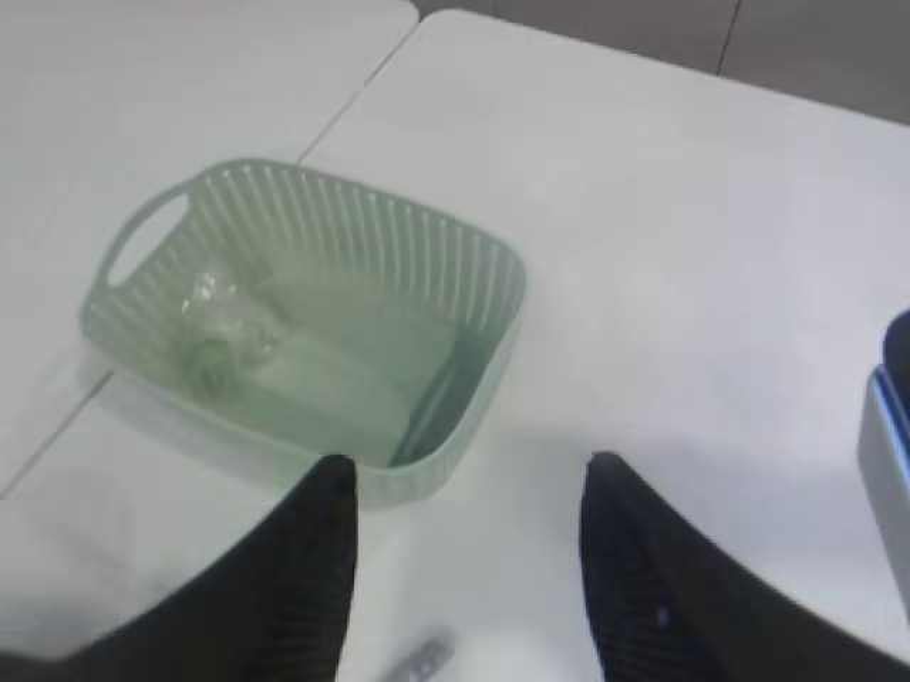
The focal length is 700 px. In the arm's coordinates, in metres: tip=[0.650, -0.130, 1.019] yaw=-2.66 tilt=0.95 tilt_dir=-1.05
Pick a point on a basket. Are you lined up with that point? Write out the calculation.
Basket: at (393, 299)
Spot straight below the gripper: (483, 680)
Gap right in the picture ~ -0.056 m
Gap up in the picture ~ 0.218 m
Picture right, in the arm's axes = (cos(yaw), sin(yaw)) = (cos(-2.66), sin(-2.66)) = (-0.886, -0.463)
Picture up, in the arm's axes = (-sin(yaw), cos(yaw)) = (0.463, -0.886)
Move = gap right * picture right + gap up * picture up = -0.056 * (-0.886, -0.463) + 0.218 * (0.463, -0.886) = (0.151, -0.167) m
Goal = tip + move = (0.650, -0.130) + (0.151, -0.167) = (0.801, -0.297) m
Distance to move = sqrt(0.151**2 + (-0.167)**2) = 0.225 m
Lined up (within 0.02 m)? 0.225 >= 0.02, so no
